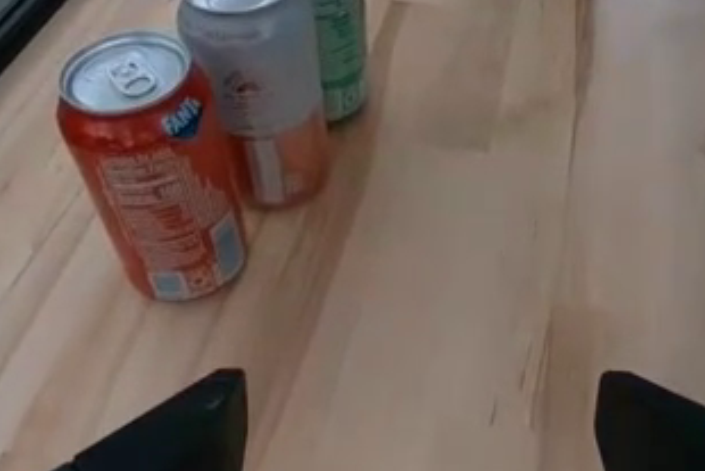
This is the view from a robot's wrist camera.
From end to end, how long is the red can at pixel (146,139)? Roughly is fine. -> Around 5 inches long.
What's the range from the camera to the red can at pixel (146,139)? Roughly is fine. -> 11 inches.
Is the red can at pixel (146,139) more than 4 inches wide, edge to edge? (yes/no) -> No.
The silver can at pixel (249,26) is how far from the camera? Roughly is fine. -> Roughly 13 inches from the viewpoint.
